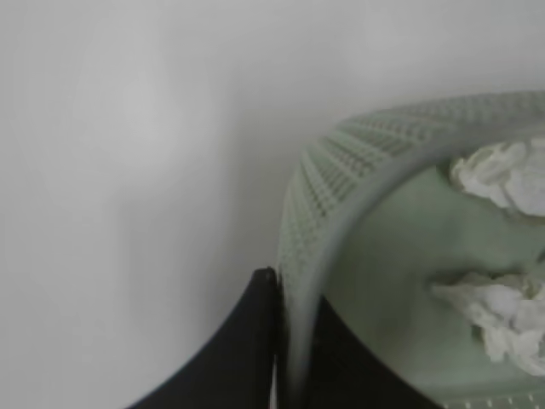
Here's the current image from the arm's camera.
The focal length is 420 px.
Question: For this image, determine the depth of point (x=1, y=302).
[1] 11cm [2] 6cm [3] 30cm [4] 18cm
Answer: [4]

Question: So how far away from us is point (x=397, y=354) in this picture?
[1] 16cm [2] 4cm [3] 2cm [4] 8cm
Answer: [1]

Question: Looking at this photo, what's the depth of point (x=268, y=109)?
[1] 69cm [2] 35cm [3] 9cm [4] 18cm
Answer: [4]

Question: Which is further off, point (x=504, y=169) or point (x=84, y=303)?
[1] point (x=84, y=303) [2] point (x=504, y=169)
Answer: [1]

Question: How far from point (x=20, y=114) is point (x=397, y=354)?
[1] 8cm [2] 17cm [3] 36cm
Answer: [2]

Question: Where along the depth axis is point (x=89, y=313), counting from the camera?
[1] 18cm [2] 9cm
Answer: [1]

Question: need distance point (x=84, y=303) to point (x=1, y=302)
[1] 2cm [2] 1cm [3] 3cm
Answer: [3]

